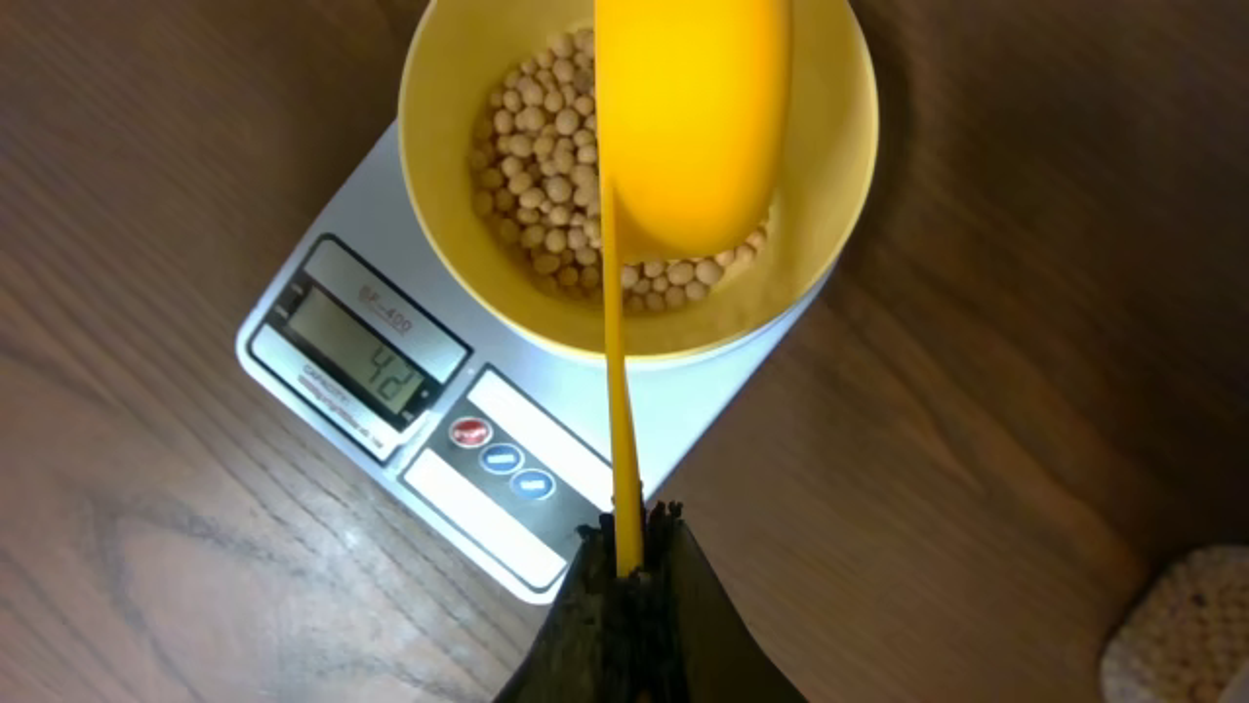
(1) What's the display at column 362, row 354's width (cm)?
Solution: Something like 1.8 cm.
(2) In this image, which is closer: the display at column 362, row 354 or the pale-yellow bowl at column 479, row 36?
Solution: The pale-yellow bowl, by the look of it.
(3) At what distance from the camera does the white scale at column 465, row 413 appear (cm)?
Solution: 22.2 cm, roughly.
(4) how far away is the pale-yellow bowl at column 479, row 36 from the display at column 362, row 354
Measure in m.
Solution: Somewhere around 0.114 m.
